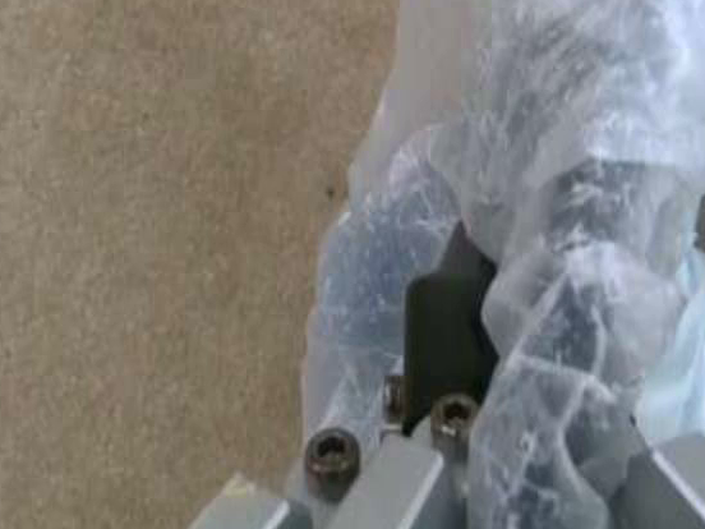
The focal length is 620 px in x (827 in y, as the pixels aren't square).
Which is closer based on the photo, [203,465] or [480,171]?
[480,171]

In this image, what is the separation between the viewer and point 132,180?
406mm

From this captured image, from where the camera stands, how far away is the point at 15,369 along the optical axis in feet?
1.243

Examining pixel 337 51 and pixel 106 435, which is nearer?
pixel 106 435

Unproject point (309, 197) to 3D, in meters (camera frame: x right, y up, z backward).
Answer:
(-0.026, 0.033, -0.414)

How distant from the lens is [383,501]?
3.37 inches

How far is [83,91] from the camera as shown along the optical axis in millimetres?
414

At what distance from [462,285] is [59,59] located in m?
0.368

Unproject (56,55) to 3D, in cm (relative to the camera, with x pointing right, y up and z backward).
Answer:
(-18.4, 9.9, -41.6)

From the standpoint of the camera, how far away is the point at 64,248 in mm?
394

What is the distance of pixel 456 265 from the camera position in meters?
0.137

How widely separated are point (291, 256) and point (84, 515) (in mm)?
161

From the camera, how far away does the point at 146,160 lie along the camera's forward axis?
409 millimetres

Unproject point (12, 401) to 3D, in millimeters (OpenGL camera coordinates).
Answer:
(-190, -58, -376)

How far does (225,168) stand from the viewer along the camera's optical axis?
41.3 cm

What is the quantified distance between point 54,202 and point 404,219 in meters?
0.307

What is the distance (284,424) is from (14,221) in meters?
0.183

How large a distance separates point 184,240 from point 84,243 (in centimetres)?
5.7

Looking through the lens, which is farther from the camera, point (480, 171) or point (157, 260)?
point (157, 260)

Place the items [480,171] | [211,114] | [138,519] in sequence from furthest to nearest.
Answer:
[211,114]
[138,519]
[480,171]

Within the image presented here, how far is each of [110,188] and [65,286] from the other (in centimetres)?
5.1

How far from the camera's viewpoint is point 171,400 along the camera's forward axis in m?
0.384

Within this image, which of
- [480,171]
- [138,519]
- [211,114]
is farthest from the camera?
[211,114]
